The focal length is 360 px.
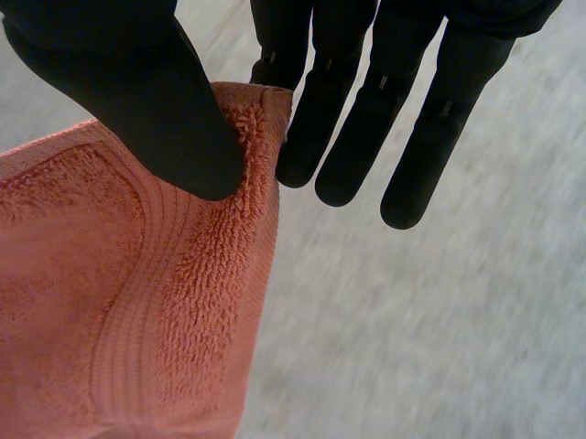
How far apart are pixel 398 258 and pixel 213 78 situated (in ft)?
1.49

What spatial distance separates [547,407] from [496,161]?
368 mm

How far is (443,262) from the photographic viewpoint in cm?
55.6

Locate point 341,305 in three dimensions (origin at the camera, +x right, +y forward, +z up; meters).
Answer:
(0.080, 0.552, -0.137)

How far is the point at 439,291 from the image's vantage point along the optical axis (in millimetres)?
548

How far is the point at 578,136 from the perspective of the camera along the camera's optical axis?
0.57 meters

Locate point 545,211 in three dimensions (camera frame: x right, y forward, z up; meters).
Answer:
(0.399, 0.557, 0.007)

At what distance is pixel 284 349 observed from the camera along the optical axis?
0.54 metres

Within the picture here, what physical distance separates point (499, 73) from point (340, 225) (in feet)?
1.25

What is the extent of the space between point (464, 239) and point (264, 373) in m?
0.37

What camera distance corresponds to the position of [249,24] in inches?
26.43

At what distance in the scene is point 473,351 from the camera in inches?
20.67

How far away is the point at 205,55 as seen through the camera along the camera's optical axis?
2.181 feet

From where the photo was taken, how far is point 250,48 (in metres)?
0.66

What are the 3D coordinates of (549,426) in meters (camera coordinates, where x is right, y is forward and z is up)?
(0.360, 0.495, -0.291)

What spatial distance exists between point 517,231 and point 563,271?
8.4cm

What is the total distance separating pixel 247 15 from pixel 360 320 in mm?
583

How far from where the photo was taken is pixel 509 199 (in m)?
0.57
